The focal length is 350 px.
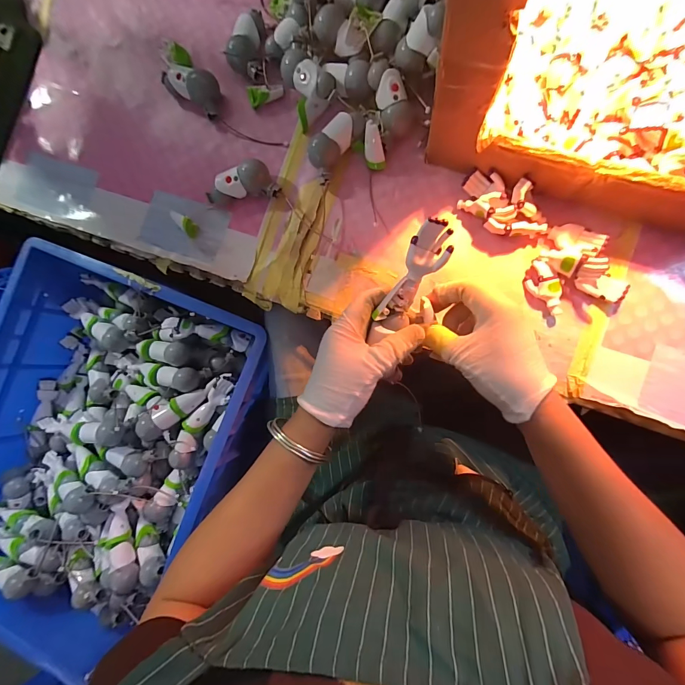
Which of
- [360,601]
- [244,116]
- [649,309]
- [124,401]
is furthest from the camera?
[124,401]

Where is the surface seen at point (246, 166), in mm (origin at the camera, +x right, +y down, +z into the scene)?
(-108, -198, 397)

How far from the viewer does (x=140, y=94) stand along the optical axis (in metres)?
0.46

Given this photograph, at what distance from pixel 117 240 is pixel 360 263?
12.22 inches

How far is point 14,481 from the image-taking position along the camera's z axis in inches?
22.33

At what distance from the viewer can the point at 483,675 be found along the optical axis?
174 millimetres

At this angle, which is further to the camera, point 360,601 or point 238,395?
point 238,395

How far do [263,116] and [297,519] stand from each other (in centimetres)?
49.2

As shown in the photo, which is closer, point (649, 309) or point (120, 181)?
point (649, 309)

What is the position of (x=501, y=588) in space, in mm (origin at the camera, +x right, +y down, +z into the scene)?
(97, 150, 216)

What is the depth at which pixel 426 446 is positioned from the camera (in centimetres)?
42.7

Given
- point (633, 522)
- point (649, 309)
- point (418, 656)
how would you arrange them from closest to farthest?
point (418, 656) < point (633, 522) < point (649, 309)

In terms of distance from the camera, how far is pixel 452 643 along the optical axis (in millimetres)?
189

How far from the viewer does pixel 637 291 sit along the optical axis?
0.35 m

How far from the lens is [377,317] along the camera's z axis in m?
0.30

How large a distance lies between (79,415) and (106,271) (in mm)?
240

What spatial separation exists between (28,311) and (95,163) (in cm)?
26.6

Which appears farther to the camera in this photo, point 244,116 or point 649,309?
point 244,116

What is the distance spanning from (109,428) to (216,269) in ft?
0.95

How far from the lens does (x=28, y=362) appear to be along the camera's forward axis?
57.3cm

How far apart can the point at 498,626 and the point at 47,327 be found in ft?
2.33

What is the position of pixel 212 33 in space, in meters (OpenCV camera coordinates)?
(-0.168, -0.398, 0.456)

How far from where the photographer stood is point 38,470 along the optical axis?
0.57 m
